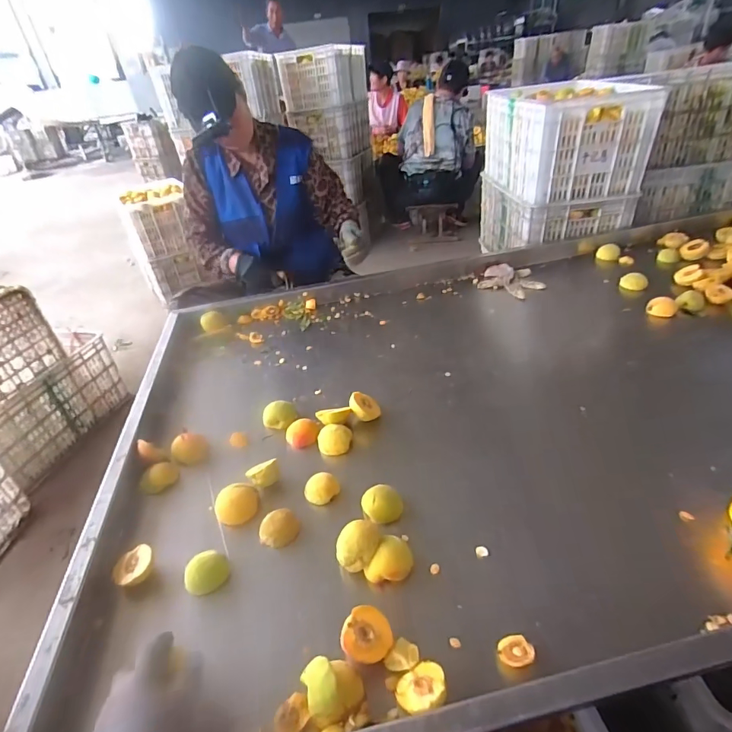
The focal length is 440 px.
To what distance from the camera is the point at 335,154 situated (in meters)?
2.600

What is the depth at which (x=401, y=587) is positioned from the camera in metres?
0.566

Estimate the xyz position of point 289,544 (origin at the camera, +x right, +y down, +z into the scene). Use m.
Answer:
(-0.111, 0.259, 0.633)

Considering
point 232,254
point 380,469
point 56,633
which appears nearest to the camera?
point 56,633

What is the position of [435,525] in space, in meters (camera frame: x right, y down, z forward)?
(0.100, 0.230, 0.628)

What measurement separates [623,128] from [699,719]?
135.9 centimetres

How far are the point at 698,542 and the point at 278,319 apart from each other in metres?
0.994

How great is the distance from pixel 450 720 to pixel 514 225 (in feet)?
4.648

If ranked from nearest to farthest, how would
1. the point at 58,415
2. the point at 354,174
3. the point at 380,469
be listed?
the point at 380,469 → the point at 58,415 → the point at 354,174

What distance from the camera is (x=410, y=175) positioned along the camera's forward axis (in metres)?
2.724

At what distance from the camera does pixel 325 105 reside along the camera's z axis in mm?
2470

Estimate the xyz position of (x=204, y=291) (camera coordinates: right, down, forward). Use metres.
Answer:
(-0.487, -0.226, 1.312)

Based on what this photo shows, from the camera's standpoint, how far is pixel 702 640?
0.437 meters

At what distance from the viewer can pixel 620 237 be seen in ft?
4.854

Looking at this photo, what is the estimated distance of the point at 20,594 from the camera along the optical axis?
114.1 cm

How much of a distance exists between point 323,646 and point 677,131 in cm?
179.8

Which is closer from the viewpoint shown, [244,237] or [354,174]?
[244,237]

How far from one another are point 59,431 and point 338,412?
3.747 ft

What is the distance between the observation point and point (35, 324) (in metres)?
1.337

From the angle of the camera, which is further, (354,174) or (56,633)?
(354,174)

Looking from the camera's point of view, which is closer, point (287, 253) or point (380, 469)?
point (380, 469)

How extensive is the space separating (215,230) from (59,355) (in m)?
0.657

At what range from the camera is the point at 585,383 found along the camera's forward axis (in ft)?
2.638
